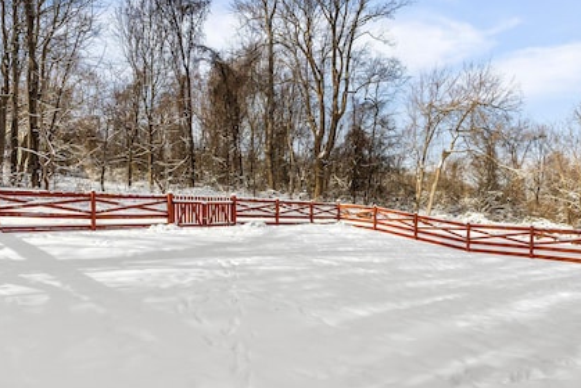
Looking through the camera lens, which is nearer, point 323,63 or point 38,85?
point 38,85

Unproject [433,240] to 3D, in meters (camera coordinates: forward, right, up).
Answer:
(14.47, 5.46, -1.79)

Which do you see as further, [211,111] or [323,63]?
[211,111]

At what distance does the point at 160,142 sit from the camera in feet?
86.6

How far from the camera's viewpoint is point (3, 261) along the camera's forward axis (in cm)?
696

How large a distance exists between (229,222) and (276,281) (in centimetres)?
953

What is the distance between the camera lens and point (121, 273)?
6498 mm

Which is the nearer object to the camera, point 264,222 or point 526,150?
point 264,222

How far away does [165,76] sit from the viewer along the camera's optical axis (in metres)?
26.5

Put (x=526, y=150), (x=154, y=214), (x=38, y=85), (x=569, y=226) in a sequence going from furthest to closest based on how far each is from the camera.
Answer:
(x=526, y=150)
(x=569, y=226)
(x=38, y=85)
(x=154, y=214)

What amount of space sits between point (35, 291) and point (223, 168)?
1009 inches

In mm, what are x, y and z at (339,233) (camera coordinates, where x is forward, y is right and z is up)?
(14829, 1891, -1556)

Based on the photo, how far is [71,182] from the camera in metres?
26.9

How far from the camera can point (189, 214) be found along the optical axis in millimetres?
15009

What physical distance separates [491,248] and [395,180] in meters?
25.9

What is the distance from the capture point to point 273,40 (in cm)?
2534

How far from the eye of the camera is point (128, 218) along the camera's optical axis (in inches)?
515

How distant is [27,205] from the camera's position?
1120 cm

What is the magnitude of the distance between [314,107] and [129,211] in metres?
23.2

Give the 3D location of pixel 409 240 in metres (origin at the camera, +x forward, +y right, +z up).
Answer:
(14.50, 4.56, -1.80)

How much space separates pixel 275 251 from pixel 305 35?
18.8m

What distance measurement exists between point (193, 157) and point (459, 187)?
27.1 m

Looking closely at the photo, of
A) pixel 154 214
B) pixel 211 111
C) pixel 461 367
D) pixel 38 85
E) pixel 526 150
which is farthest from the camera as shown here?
pixel 526 150
